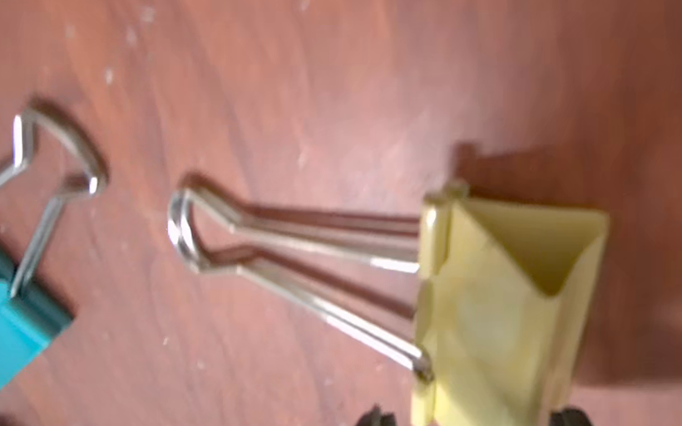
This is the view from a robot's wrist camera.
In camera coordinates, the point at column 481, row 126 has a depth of 8 centimeters.
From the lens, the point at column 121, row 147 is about 12 centimeters away.
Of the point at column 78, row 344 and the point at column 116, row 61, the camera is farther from the point at column 78, row 344.
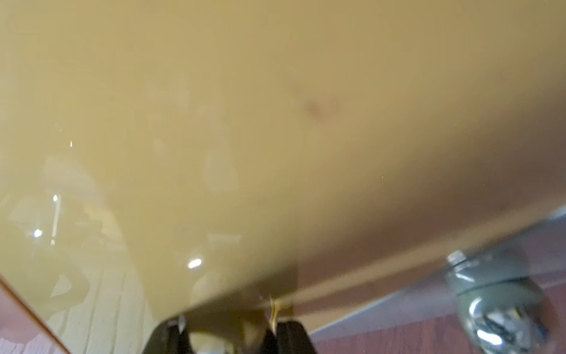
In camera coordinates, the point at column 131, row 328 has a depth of 10 centimeters.
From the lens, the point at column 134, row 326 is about 10 centimeters away.
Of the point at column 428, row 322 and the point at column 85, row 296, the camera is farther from the point at column 428, row 322.
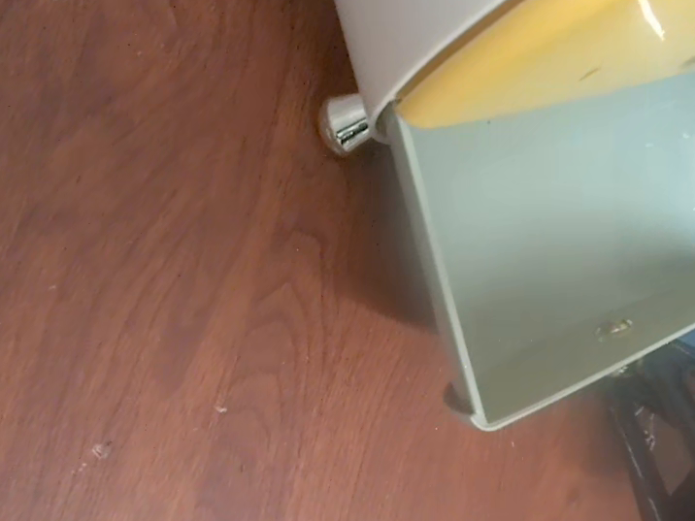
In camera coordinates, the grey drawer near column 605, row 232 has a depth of 31 centimeters.
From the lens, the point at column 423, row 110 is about 19 centimeters away.
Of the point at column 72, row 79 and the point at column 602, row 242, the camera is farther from the point at column 602, row 242.
